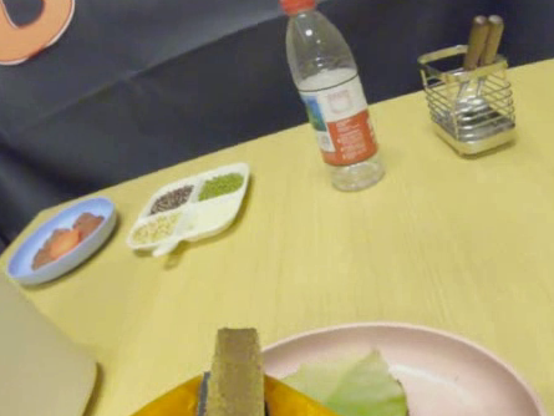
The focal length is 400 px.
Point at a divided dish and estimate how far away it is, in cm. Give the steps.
Pixel: (191, 208)
Edge pixels: (130, 234), (249, 186)
Span in the image = √((249 - 130)² + (234 - 186)²) = 128 px
Actual span ≈ 16.6 cm
Distance = focal length × actual span / span in the image = 400 × 16.6 / 128 = 51.9 cm
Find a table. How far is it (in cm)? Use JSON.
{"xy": [537, 218], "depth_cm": 27.2}
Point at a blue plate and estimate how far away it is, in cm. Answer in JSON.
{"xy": [61, 239], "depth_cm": 54.1}
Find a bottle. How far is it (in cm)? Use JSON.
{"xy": [331, 100], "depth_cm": 36.9}
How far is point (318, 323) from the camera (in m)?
0.276
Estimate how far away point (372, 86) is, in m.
0.711
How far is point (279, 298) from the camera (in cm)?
31.6
